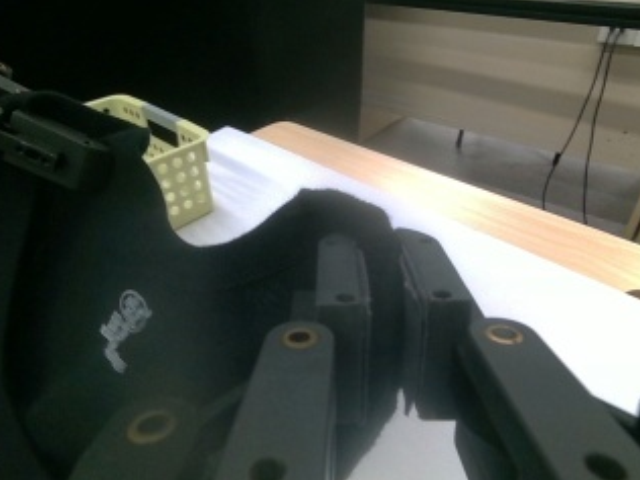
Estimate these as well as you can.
[request] Find the depth of point column 339, row 173. Measure in cm. Leave out the unit.
[reply] 55.4
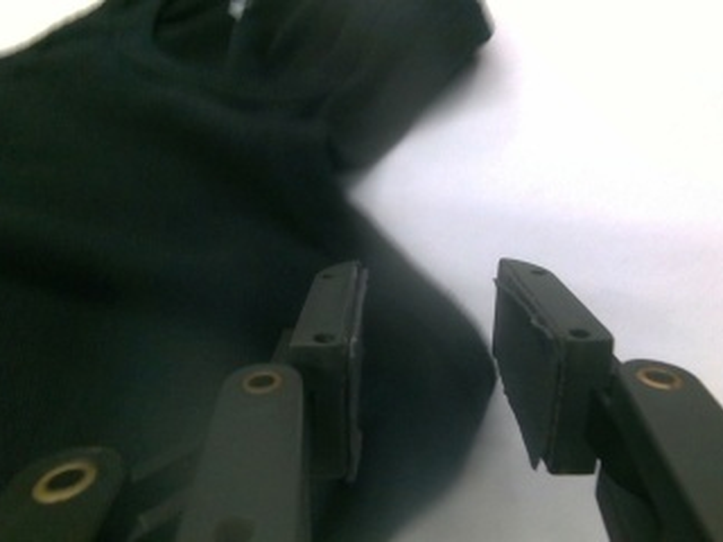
[request] Find the depth of point column 197, row 324. Measure in cm. Leave out the unit.
[reply] 12.6
